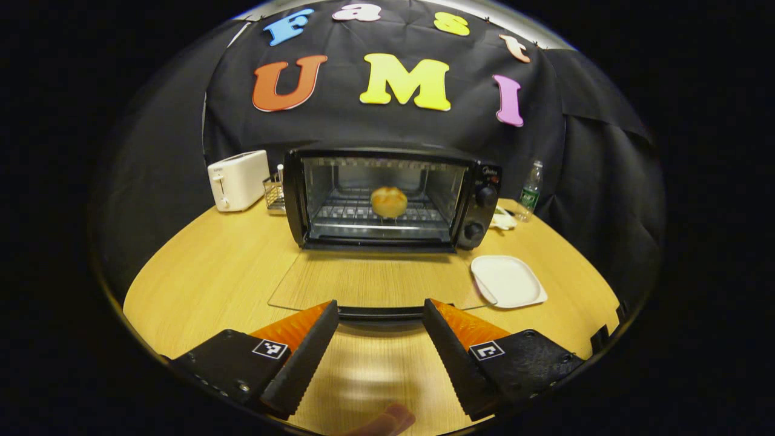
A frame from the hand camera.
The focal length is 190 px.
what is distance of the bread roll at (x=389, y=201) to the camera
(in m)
~0.331 meters
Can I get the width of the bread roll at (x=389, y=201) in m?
~0.064 meters
